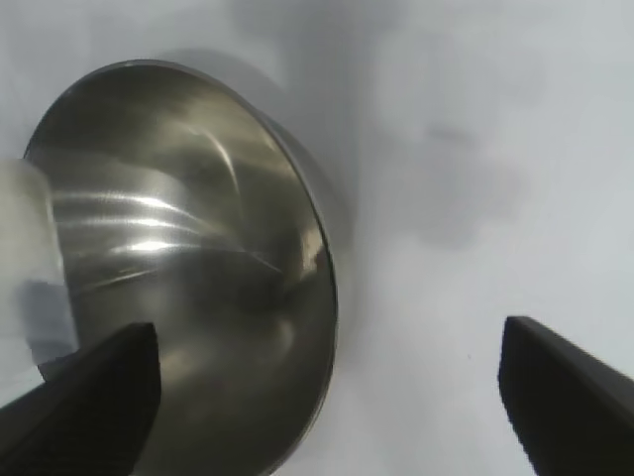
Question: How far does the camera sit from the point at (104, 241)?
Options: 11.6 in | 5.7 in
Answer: 11.6 in

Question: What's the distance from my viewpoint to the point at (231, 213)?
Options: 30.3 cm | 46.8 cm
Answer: 30.3 cm

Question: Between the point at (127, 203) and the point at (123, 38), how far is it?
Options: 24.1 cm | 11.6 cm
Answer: 11.6 cm

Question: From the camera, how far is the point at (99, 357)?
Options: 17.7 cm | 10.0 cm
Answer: 10.0 cm

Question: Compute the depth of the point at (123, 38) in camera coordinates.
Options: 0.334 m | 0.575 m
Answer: 0.334 m

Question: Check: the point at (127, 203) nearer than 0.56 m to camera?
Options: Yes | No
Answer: Yes

